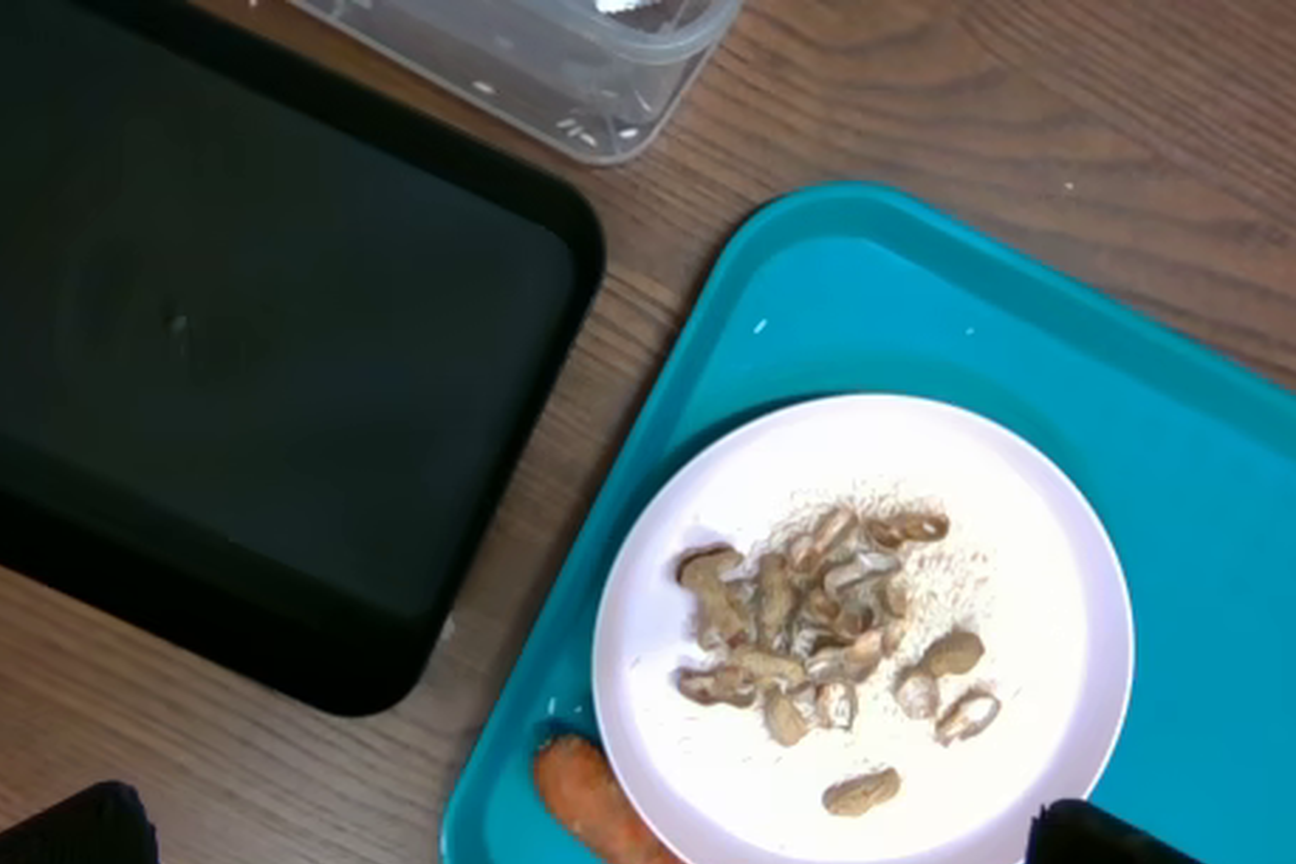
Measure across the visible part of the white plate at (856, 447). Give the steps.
Actual size ≈ 18.5 cm
Edge pixels: (675, 848), (1049, 460)
Apparent size = √((1049 - 675)² + (848 - 460)²) = 539 px
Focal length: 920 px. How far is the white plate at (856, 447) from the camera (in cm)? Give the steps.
Distance from the camera = focal length × actual size / apparent size = 920 × 18.5 / 539 = 31.6 cm
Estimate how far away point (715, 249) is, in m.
0.32
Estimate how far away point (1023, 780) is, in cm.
33.1
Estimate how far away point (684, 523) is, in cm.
32.0
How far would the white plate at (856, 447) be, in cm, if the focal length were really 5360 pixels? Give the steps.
Distance from the camera = focal length × actual size / apparent size = 5360 × 18.5 / 539 = 184.0 cm
